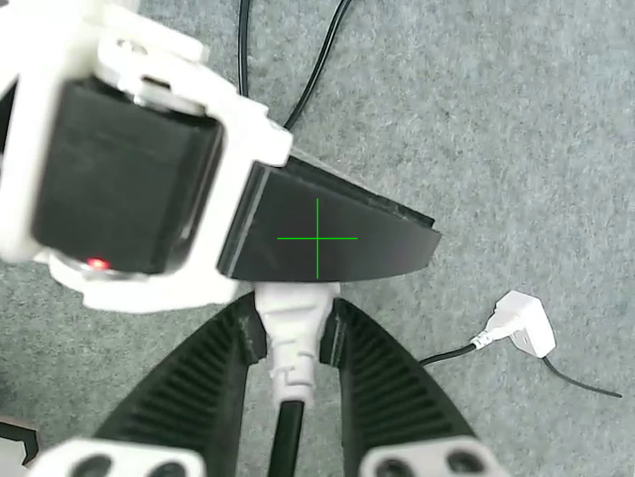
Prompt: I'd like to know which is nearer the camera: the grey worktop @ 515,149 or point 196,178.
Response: point 196,178

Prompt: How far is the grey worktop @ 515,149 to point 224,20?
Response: 9.0 inches

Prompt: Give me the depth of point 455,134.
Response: 12.9 inches

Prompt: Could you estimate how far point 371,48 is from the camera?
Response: 11.7 inches

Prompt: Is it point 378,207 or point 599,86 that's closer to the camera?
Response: point 378,207

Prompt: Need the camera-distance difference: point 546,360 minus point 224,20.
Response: 3.9 inches

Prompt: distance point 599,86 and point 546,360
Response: 8.9 inches

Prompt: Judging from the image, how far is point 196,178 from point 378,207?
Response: 1.9 inches

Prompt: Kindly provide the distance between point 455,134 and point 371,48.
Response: 3.4 inches

